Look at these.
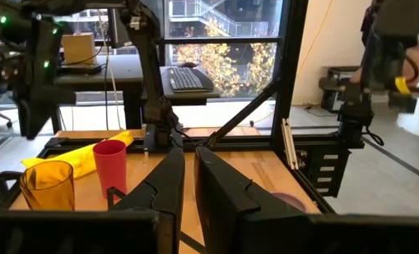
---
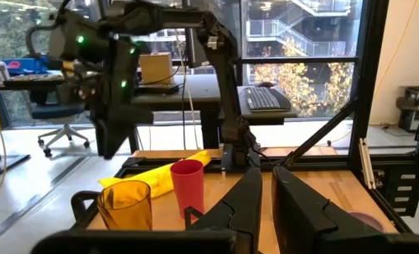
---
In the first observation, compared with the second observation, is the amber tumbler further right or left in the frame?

Left.

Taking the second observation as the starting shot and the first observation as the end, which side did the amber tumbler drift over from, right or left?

Right.

